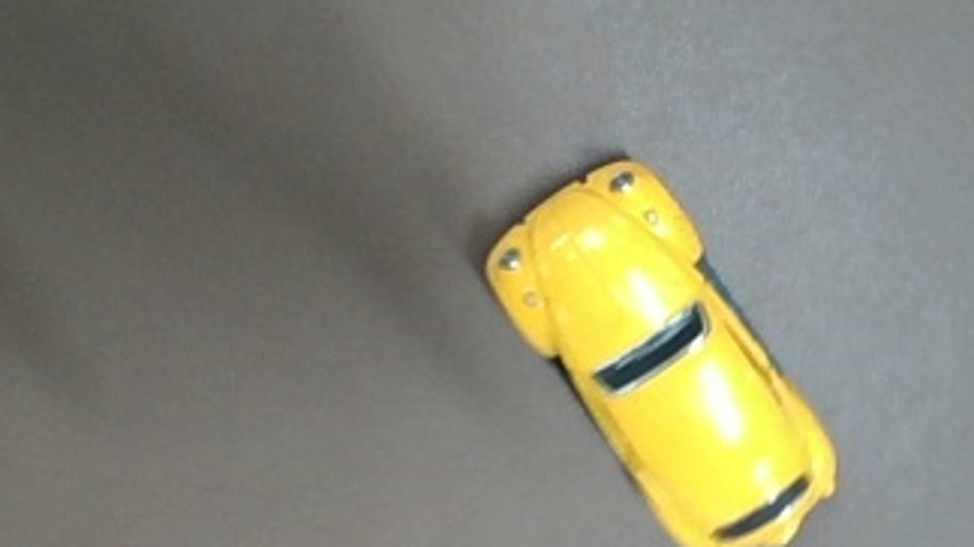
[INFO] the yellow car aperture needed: 4.0cm
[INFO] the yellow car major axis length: 9.5cm
